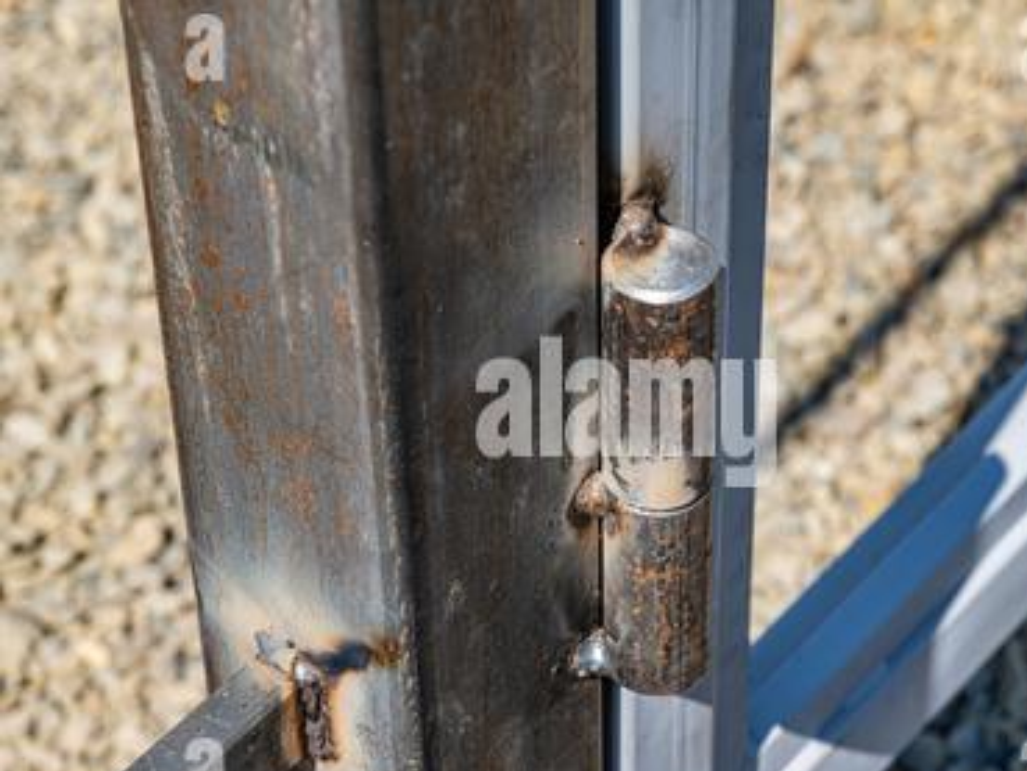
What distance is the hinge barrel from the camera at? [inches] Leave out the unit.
28
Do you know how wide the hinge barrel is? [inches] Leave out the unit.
1
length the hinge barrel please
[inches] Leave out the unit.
4
